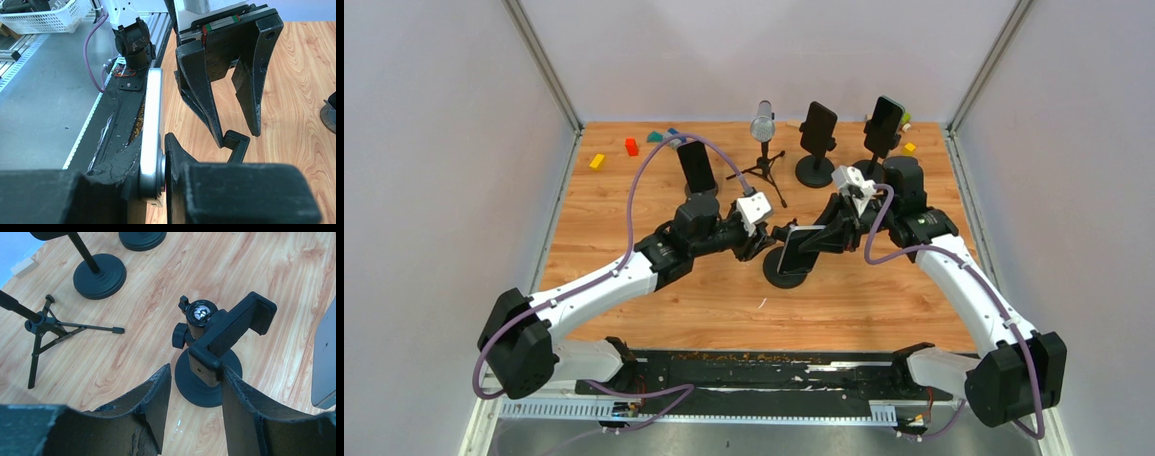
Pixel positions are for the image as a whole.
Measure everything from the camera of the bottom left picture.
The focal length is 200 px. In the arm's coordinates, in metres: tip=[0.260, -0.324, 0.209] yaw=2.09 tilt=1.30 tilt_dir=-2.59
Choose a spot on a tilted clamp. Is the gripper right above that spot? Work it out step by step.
Tilted clamp: at (229, 327)
Where the gripper would land: (195, 369)
Error right in the image ~ 0.025 m
Error up in the image ~ 0.024 m
Image right, in the arm's axes = (cos(yaw), sin(yaw)) = (cos(2.09), sin(2.09)) = (-0.496, 0.868)
Image up, in the arm's axes = (-sin(yaw), cos(yaw)) = (-0.868, -0.496)
Move = error right * image right + error up * image up = 0.025 * (-0.496, 0.868) + 0.024 * (-0.868, -0.496) = (-0.033, 0.010) m
Target = tip + move = (0.260, -0.324) + (-0.033, 0.010) = (0.227, -0.314) m
Distance to move = sqrt((-0.033)**2 + 0.010**2) = 0.034 m
Lined up (within 0.02 m)? 0.034 >= 0.02, so no
